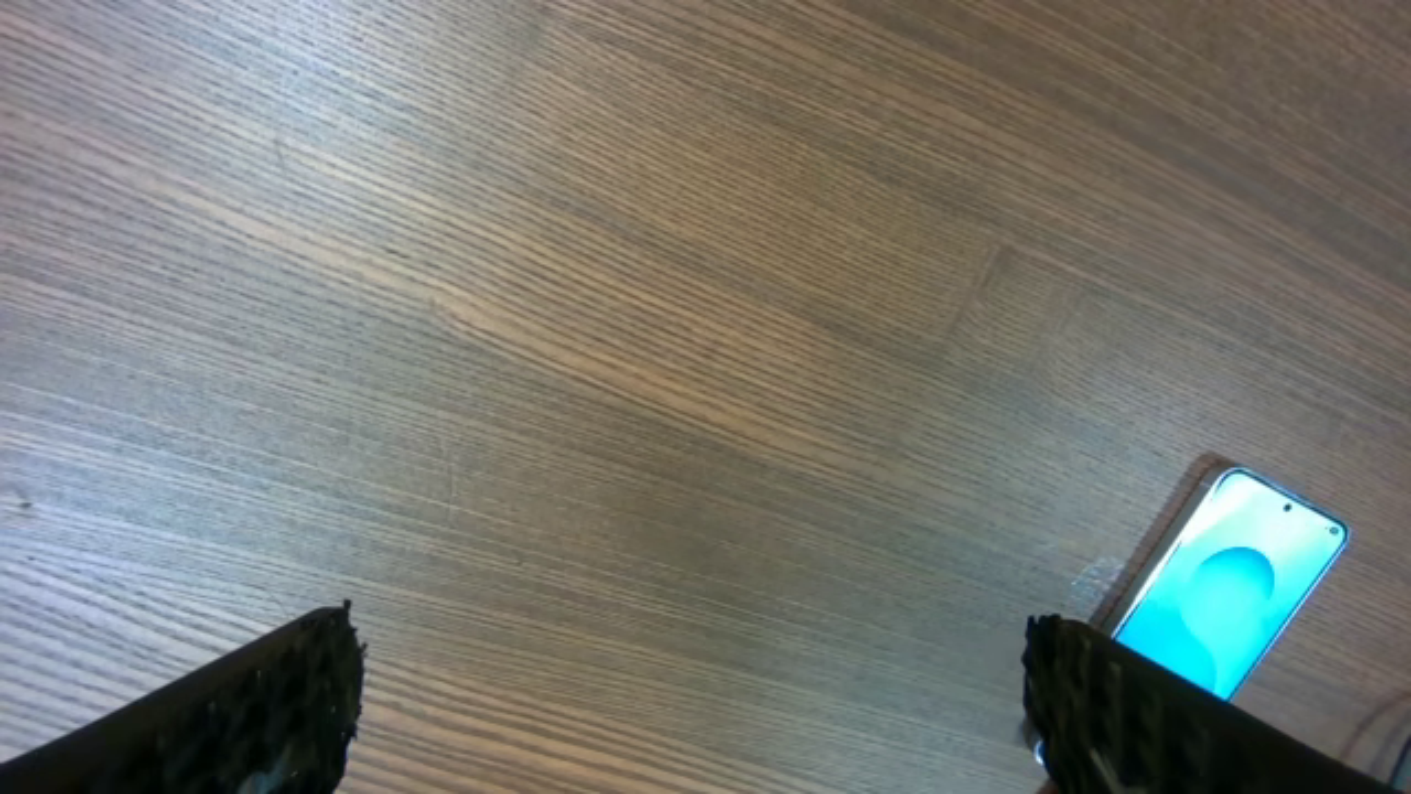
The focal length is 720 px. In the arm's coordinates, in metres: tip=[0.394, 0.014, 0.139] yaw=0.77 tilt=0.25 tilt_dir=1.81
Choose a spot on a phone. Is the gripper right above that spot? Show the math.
Phone: pixel (1251, 548)
Spot straight below the gripper: (645, 393)
Error right in the picture ≈ 0.241 m
Error up in the picture ≈ -0.068 m
Picture right, in the arm's axes = (cos(yaw), sin(yaw)) = (cos(0.77), sin(0.77)) = (0.718, 0.696)
Picture up, in the arm's axes = (-sin(yaw), cos(yaw)) = (-0.696, 0.718)
Move = error right · picture right + error up · picture up = 0.241 · (0.718, 0.696) + (-0.068) · (-0.696, 0.718) = (0.220, 0.119) m
New position = tip + move = (0.394, 0.014) + (0.220, 0.119) = (0.614, 0.133) m
Distance to move = √(0.220² + 0.119²) = 0.250 m
Lined up (within 0.02 m)? 0.250 ≥ 0.02, so no
